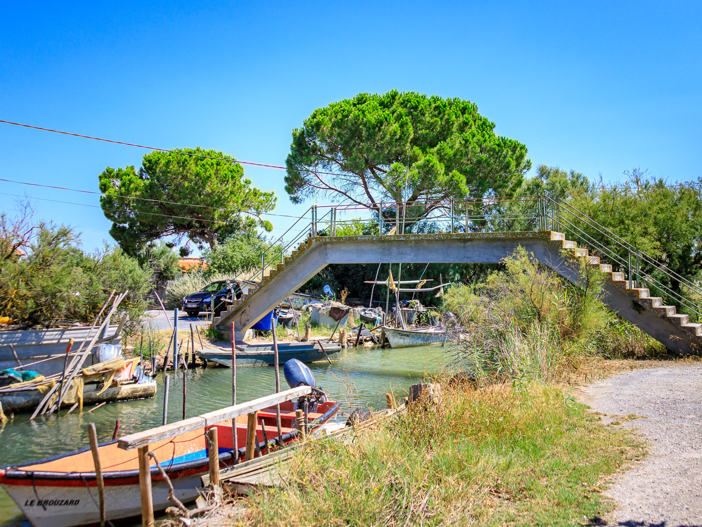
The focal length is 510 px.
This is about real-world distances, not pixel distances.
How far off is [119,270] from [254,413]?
14587 millimetres

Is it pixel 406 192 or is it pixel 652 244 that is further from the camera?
pixel 406 192

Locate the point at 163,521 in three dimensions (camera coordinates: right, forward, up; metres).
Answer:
(-2.43, 6.69, -3.35)

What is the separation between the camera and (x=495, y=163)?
3221cm

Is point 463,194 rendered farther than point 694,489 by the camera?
Yes

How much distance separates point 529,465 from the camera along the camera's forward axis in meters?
6.27

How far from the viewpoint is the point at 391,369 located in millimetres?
20115

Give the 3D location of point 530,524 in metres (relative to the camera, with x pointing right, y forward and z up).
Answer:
(1.70, 4.83, -2.47)

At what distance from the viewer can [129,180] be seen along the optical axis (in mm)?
35537

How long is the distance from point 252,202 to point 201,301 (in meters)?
13.7

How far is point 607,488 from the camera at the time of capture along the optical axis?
549 cm

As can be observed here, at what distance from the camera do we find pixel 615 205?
18.6 m

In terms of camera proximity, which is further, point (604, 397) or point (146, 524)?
point (604, 397)

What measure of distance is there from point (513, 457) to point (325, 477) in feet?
7.83

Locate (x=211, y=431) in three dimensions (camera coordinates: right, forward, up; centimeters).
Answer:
(-184, 678, -221)

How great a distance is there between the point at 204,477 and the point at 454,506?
3.43 meters

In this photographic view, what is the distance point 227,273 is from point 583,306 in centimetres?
2453

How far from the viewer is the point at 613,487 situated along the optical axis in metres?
5.52

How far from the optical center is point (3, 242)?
601 inches

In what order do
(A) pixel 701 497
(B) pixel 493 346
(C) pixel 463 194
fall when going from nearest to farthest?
1. (A) pixel 701 497
2. (B) pixel 493 346
3. (C) pixel 463 194

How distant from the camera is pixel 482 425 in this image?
282 inches

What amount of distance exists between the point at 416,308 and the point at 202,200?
16.7 m

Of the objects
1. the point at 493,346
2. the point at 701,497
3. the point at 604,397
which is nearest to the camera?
the point at 701,497
